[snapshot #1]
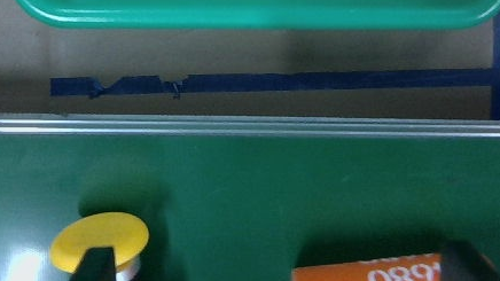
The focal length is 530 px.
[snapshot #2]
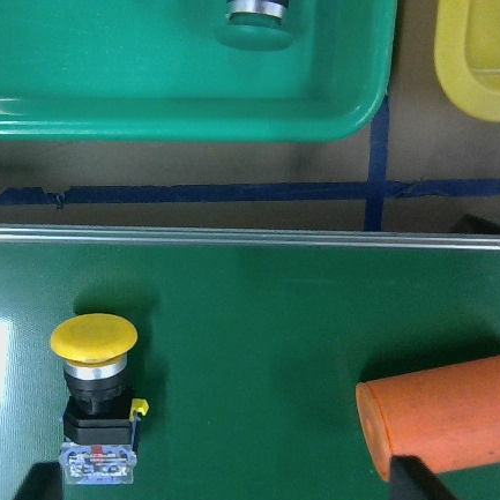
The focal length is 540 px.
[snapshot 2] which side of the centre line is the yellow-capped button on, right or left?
left

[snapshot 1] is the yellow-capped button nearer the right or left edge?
left

